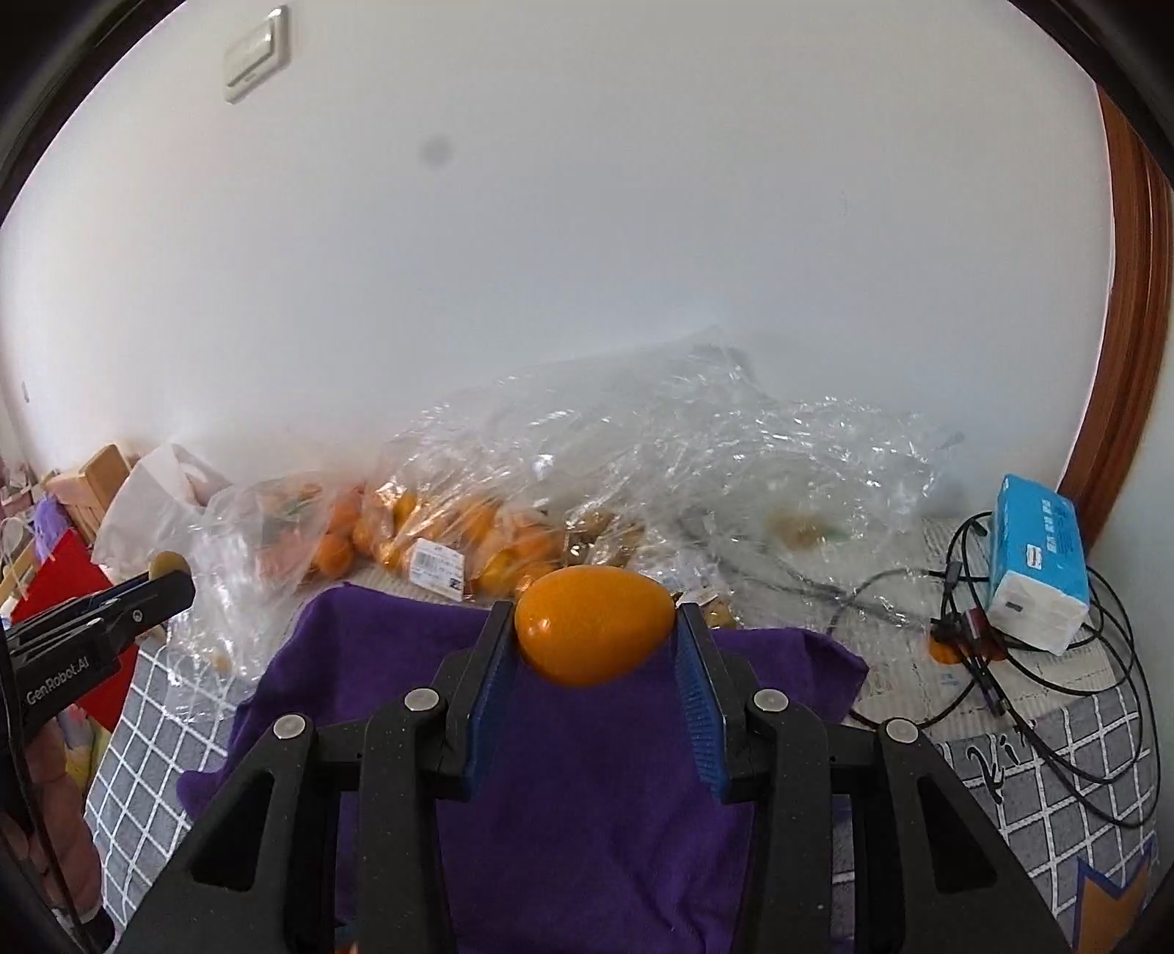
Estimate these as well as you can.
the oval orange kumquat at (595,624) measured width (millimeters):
40
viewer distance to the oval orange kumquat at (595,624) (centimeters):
10
